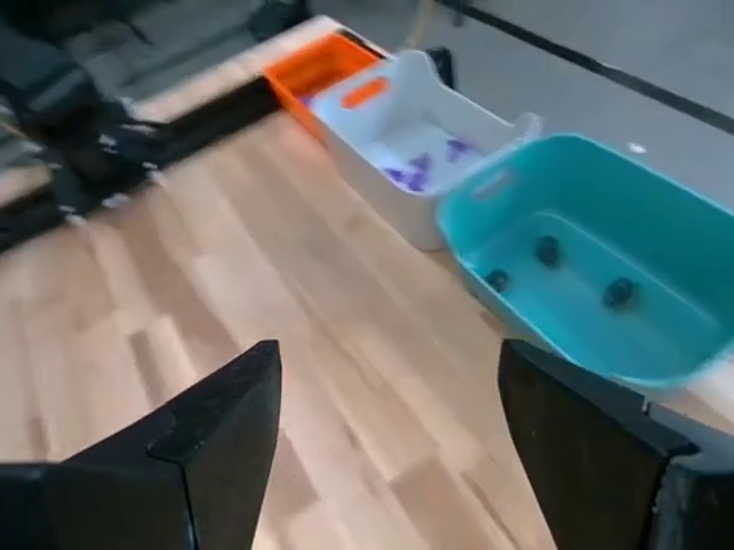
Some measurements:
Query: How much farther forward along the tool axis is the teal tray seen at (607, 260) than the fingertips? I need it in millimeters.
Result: 290 millimeters
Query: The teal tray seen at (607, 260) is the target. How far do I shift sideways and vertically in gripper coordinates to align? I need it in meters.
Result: 0.202 meters to the right; 0.077 meters down
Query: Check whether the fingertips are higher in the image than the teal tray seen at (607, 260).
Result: no
